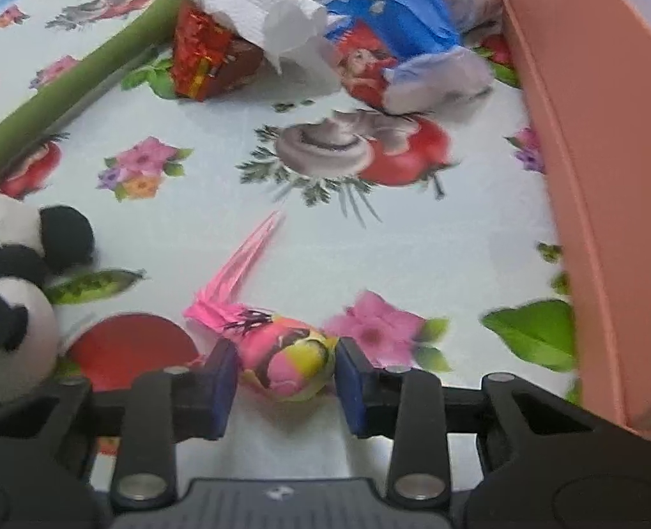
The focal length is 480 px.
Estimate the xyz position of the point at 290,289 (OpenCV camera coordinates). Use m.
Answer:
(-0.016, 0.011, 0.216)

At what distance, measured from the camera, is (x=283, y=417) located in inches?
7.07

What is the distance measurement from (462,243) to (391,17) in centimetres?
16.9

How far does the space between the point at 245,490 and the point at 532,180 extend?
24.1 cm

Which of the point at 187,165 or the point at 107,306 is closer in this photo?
the point at 107,306

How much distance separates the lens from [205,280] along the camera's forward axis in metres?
0.220

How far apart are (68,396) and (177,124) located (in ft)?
0.800

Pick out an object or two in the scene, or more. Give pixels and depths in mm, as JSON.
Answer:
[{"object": "panda", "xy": [0, 276], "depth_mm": 163}]

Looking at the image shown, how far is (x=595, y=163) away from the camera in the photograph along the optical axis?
18.1 centimetres

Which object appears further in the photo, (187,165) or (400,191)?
(187,165)

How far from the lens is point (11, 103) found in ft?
1.073

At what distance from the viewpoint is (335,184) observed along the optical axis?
0.254 m

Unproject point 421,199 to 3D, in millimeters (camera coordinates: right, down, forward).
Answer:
(51, -33, 244)

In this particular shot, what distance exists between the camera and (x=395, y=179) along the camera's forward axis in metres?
0.253

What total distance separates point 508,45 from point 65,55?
1.295ft

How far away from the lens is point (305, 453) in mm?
171

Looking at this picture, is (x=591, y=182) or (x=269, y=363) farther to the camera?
(x=591, y=182)

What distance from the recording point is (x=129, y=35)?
33.0 cm
